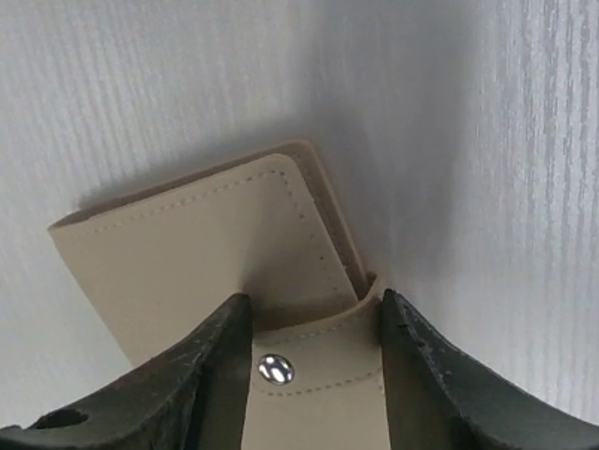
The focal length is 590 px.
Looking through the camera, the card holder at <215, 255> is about 0.15m away.
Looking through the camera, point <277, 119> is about 0.14m away.
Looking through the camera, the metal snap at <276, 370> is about 0.16m away.
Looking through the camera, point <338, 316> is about 0.14m away.
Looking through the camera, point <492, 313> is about 0.16m away.
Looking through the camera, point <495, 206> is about 0.14m away.
